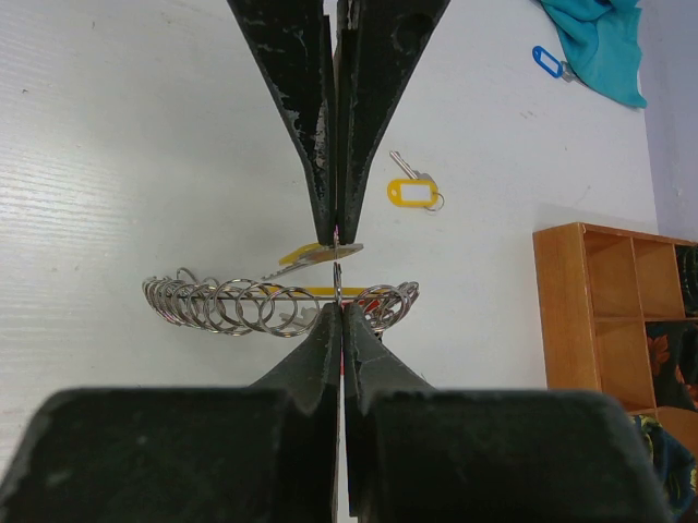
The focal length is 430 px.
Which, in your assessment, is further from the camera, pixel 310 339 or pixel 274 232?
pixel 274 232

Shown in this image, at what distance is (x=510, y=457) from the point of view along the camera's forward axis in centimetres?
3.0

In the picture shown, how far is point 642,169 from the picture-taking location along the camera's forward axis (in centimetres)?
54.7

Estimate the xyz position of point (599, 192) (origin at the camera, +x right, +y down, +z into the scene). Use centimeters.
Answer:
(28.9, -8.2, 48.8)

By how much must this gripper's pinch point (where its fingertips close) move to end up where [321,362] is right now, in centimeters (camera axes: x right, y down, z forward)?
(-0.4, 0.4, -5.8)

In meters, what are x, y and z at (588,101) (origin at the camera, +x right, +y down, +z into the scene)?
(0.288, -0.194, 0.507)

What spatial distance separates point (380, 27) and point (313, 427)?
3.08 inches

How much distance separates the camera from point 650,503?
0.028 meters

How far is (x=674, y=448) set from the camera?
0.373m

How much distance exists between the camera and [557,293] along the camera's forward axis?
38.8cm

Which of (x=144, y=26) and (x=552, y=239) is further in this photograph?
(x=552, y=239)

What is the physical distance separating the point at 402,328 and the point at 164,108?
22.2 cm

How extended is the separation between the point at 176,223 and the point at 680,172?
0.621 m

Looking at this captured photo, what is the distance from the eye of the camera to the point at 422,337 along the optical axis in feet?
1.090

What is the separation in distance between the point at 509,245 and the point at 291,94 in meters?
0.343

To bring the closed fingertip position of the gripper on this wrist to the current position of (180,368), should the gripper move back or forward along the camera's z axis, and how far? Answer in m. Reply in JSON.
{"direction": "forward", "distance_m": 0.095}

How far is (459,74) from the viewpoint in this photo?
40.0 cm

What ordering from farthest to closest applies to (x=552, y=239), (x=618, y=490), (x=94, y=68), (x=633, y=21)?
(x=633, y=21)
(x=552, y=239)
(x=94, y=68)
(x=618, y=490)

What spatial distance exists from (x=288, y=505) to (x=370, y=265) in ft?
0.925

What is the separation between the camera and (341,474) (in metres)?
0.083

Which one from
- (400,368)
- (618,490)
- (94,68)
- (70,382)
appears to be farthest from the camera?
(94,68)

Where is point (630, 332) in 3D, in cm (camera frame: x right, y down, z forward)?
(27.5, 6.8, 41.0)

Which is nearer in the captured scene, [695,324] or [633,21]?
[695,324]

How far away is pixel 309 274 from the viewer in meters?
0.294

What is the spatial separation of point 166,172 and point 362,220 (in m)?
0.139

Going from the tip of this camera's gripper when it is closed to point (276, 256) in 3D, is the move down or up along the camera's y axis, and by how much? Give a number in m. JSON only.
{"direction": "up", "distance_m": 0.021}

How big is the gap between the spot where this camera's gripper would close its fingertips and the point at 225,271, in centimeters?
13.9
